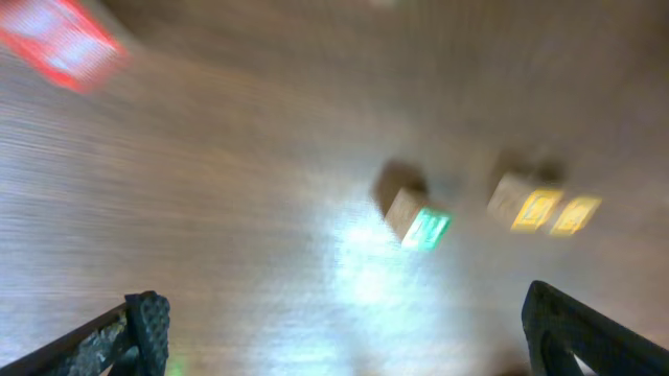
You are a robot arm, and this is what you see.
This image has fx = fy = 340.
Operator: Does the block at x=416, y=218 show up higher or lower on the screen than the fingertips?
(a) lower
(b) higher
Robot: (b)
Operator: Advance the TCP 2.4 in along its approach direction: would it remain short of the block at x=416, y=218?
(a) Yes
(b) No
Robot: (a)
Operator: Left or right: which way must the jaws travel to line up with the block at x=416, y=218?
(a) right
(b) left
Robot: (a)
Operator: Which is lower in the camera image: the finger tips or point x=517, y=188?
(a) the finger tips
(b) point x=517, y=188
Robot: (a)
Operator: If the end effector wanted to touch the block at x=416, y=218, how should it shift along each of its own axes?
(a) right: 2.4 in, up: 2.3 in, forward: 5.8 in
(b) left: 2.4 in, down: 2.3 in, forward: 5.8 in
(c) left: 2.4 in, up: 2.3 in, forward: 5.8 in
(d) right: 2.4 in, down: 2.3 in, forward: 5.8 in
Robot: (d)
